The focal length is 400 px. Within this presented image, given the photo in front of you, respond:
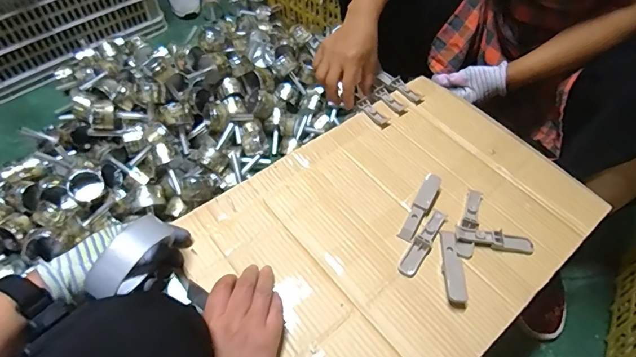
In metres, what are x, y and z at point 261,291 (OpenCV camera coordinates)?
(-0.060, 0.120, 0.422)

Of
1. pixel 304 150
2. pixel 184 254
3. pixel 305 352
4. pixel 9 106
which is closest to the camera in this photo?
pixel 305 352

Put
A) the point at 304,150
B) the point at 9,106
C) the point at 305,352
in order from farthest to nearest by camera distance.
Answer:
the point at 9,106, the point at 304,150, the point at 305,352

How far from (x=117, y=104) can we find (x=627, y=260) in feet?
3.603

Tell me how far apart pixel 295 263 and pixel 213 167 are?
0.404 meters

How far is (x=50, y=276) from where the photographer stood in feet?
1.307

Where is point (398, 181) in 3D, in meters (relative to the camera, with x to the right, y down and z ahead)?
(0.113, 0.004, 0.554)

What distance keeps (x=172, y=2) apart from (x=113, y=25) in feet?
0.759

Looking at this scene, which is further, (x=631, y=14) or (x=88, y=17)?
(x=88, y=17)

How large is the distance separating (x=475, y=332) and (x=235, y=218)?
312mm

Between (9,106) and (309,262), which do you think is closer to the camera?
(309,262)

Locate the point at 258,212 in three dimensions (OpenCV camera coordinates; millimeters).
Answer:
(-78, 44, 519)

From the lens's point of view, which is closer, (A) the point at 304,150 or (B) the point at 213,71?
(A) the point at 304,150

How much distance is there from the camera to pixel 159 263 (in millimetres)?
466

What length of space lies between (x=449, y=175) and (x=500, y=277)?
15.2 centimetres

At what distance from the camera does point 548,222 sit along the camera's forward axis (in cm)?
53.4

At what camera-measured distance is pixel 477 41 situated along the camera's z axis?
777 millimetres

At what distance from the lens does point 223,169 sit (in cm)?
82.2

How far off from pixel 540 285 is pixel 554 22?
0.490 m

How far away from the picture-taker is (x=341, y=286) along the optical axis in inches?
18.33

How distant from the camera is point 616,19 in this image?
0.600 meters

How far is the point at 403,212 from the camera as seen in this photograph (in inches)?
20.53

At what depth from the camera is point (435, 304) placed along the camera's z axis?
457mm
